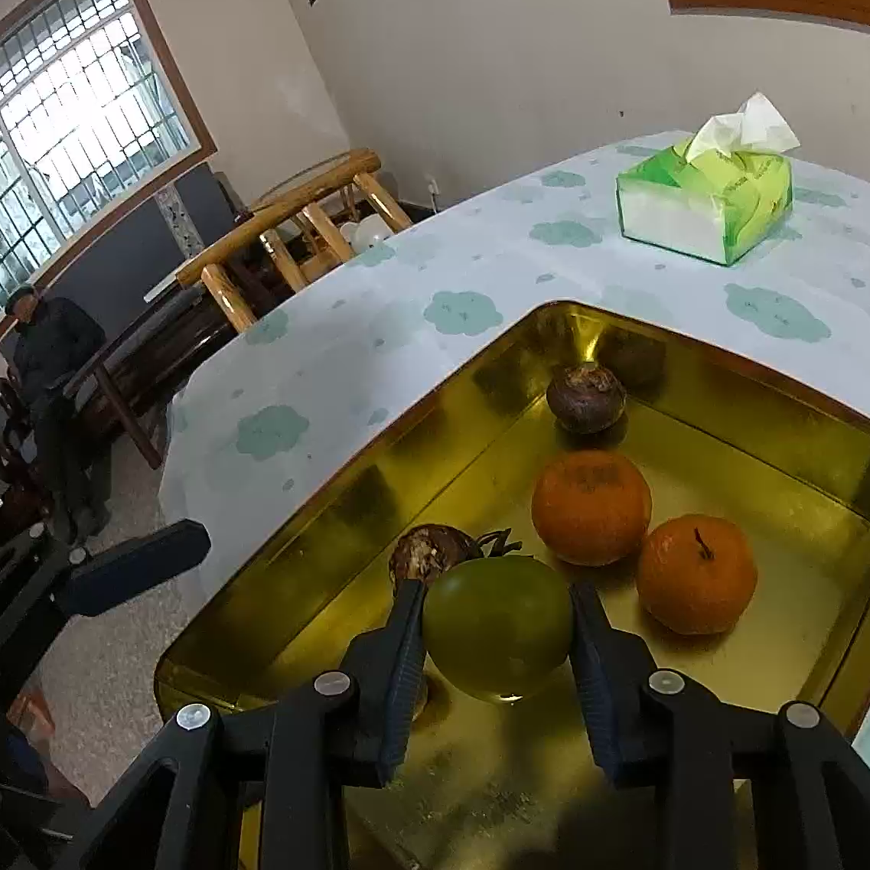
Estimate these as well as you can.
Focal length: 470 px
Prompt: Which appears later when sweeping across the photo from left to right, the oranges @ (696, 575) or the green tomato @ (496, 623)?
Response: The oranges.

Prompt: Assuming x increases rightward, does the oranges @ (696, 575) have a smaller x-coordinate than the image's centre pixel?
Response: No.

